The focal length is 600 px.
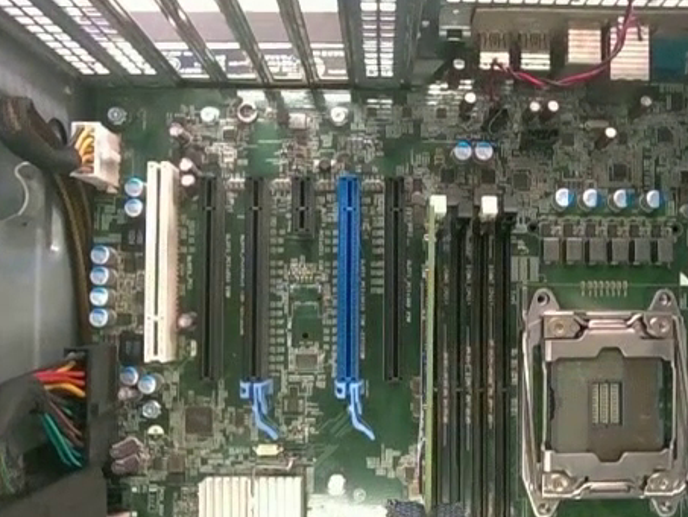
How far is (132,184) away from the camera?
0.277 m

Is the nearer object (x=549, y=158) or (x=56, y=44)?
(x=56, y=44)

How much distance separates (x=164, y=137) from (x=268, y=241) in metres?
0.068

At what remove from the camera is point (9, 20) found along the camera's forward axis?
0.228 m

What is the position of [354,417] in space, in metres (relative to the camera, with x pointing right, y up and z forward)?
(0.005, -0.068, 0.252)

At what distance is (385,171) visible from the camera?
0.278 m

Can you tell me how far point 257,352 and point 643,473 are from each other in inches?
7.12

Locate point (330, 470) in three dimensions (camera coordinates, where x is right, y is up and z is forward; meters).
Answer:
(-0.006, -0.096, 0.266)

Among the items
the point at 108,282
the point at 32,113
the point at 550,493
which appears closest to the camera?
the point at 32,113

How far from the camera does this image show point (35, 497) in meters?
0.202

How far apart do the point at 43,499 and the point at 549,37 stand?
0.882 feet

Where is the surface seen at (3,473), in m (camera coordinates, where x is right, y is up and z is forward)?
(-0.114, -0.073, 0.205)

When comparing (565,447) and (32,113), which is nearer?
(32,113)

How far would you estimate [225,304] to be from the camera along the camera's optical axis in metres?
0.276

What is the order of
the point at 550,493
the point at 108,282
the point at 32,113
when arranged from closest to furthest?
1. the point at 32,113
2. the point at 550,493
3. the point at 108,282

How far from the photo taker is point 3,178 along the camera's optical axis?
0.770 ft

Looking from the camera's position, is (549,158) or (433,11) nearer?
(433,11)

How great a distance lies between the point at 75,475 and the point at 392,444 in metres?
0.129

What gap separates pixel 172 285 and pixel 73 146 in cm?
6.8

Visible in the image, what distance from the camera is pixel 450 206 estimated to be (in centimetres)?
27.2

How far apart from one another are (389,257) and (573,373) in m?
0.098

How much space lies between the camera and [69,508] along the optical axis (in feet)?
0.721

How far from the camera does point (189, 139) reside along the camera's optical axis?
283mm
